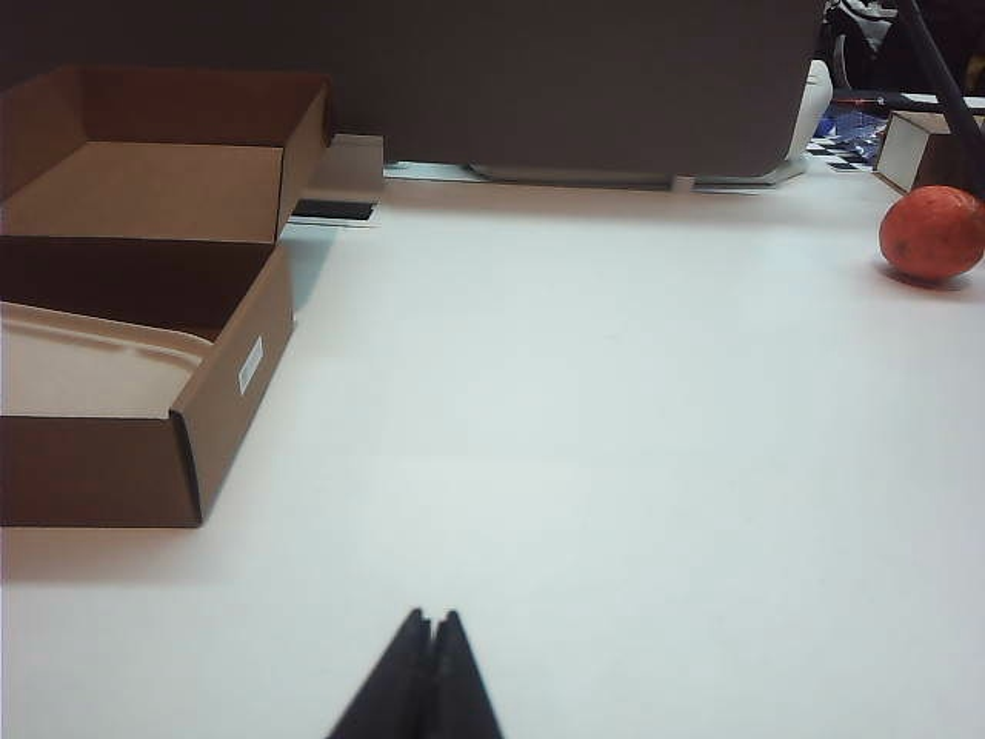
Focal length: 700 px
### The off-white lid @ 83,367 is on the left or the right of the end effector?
left

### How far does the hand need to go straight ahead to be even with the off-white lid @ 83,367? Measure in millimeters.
249

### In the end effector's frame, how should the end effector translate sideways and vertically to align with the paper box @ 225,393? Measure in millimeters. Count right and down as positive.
-126, 103

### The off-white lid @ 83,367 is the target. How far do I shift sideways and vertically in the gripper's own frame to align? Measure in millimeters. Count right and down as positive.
-216, 112

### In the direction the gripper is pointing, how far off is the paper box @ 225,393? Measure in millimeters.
212

